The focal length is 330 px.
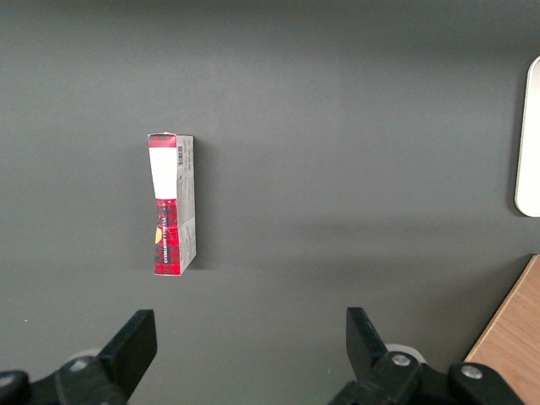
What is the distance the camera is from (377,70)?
0.508 meters

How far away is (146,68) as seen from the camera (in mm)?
507

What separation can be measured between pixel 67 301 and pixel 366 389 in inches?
25.37

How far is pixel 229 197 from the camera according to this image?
1.793 ft

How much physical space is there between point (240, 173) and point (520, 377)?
51.6 centimetres

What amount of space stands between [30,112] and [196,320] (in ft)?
1.437

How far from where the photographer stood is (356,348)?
0.395 ft

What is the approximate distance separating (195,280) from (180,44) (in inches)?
15.22

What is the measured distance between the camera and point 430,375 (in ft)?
0.323

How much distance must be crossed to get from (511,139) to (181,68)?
21.33 inches

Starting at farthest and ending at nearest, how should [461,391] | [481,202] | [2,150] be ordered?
[481,202]
[2,150]
[461,391]

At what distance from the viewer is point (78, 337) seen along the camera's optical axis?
0.596m

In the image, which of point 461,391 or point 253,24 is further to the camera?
point 253,24

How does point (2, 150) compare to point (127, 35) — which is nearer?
point (2, 150)

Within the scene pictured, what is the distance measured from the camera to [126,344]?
0.373 feet

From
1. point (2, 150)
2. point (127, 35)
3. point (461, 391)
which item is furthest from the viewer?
point (127, 35)

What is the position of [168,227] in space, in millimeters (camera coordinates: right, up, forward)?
(-144, -28, 451)

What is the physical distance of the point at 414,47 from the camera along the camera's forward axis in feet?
1.648

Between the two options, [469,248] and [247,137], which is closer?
[247,137]

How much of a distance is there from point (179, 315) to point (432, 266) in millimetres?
457

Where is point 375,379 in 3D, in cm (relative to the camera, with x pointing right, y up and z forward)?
(2.8, -4.6, 8.8)

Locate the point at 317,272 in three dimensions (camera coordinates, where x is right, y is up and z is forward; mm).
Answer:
(79, -116, 574)

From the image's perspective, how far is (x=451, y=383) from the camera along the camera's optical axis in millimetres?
91
